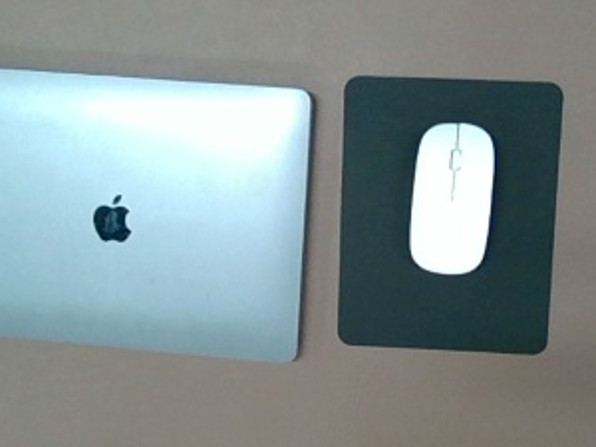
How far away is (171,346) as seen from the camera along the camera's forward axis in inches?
24.65

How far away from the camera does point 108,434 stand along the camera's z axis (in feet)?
2.14

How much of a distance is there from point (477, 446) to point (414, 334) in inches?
4.10

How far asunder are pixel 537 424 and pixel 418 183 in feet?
0.70

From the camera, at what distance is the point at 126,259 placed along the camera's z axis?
625 millimetres

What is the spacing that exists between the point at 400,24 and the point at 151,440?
38.6 centimetres

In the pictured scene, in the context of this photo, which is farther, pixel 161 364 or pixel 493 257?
pixel 161 364

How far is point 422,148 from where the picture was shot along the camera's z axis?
567 mm

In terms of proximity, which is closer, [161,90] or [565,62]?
[565,62]

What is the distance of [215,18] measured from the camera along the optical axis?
60.3 cm

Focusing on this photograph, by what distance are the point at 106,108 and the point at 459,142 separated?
27.1 centimetres

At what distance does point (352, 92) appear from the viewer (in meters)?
0.59

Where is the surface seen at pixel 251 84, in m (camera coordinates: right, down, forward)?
(-0.033, -0.105, 0.603)

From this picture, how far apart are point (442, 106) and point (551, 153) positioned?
0.09m

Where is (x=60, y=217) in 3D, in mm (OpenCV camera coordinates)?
(-183, -4, 633)

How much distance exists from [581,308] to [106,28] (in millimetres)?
424

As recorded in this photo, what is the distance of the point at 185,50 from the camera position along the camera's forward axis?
0.61 m

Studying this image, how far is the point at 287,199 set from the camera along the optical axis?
59.7 centimetres

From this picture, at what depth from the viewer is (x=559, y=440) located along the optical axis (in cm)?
58.3

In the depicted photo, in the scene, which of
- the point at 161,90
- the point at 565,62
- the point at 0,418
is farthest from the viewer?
the point at 0,418

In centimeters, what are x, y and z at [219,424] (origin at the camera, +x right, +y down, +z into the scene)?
(-6.2, 16.4, 63.3)

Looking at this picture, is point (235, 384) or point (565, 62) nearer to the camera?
point (565, 62)

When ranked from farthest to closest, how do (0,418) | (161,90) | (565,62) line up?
(0,418), (161,90), (565,62)
